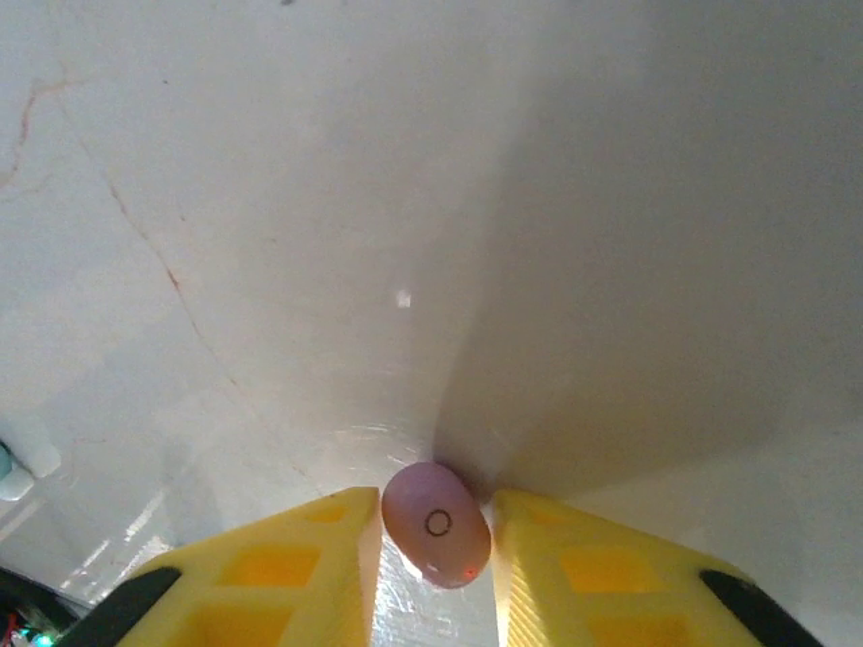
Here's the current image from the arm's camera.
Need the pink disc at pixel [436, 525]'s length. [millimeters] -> I'd say 21 mm.
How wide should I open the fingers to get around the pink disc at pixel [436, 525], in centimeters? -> It's about 1.5 cm across.
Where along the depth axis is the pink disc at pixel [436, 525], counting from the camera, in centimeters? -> Depth: 8.7 cm.
